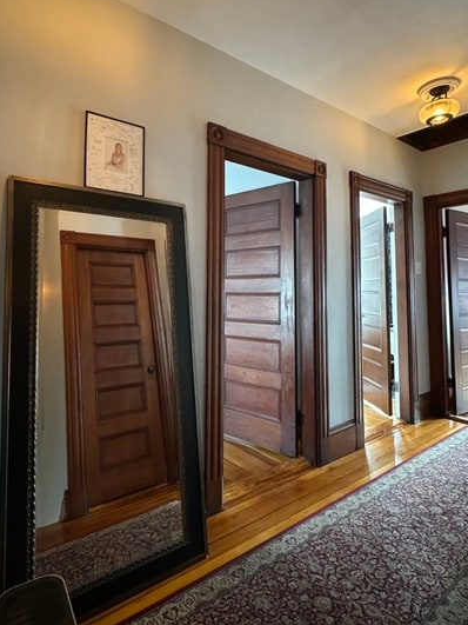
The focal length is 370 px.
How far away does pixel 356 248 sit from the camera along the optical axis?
293 cm

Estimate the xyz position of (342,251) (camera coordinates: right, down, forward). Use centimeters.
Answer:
(84, -50, 286)

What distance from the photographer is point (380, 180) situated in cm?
318

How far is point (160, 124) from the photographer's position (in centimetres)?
181

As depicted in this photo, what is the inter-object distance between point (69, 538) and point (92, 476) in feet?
0.72

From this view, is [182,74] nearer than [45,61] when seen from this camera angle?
No

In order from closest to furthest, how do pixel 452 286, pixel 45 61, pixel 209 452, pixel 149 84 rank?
pixel 45 61, pixel 149 84, pixel 209 452, pixel 452 286

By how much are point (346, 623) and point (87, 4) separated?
2.76 metres

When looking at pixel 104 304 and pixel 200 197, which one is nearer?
pixel 104 304

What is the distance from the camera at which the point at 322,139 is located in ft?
8.75

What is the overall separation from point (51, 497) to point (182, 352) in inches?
30.0

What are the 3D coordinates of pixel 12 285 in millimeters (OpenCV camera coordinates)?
(-857, -112, 1391)

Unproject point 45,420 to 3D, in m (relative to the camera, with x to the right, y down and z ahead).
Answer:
(-0.74, 0.41, 1.47)

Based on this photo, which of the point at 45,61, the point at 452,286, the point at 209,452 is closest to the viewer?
the point at 45,61

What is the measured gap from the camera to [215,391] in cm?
208

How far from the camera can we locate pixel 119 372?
169 cm

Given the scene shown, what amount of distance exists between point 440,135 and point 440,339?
1.95 metres

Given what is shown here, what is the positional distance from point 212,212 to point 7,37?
1190 mm

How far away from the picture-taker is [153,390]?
1782mm

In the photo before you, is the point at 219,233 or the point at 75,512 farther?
the point at 219,233

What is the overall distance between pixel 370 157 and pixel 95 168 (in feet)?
8.05

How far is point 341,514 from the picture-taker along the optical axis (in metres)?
2.13

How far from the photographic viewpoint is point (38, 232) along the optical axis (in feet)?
4.78
